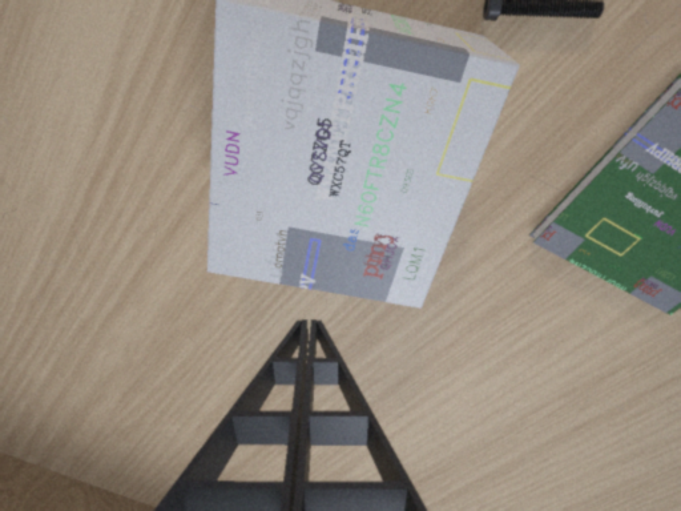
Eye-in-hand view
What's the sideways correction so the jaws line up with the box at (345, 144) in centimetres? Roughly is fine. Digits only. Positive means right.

+1

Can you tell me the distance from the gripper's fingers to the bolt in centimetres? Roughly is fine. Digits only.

19

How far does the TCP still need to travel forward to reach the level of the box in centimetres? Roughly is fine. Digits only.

9

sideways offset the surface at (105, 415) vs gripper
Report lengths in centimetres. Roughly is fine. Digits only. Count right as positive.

-21

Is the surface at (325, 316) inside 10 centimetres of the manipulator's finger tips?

No

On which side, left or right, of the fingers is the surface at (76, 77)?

left

